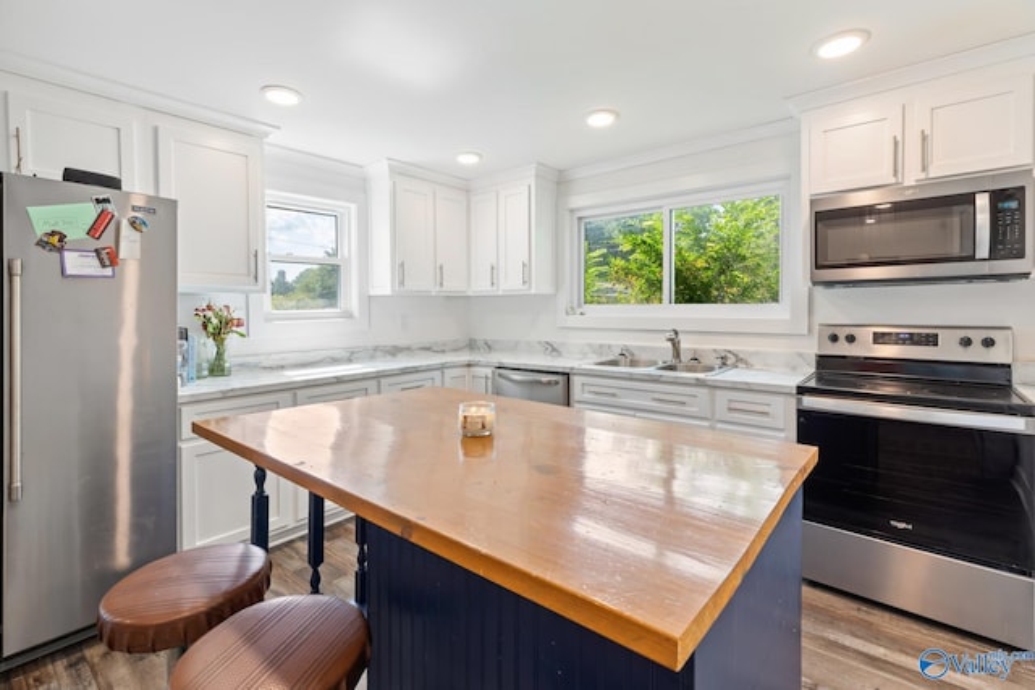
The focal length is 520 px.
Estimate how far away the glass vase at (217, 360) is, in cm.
292.4
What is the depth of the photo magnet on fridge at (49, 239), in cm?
184.9
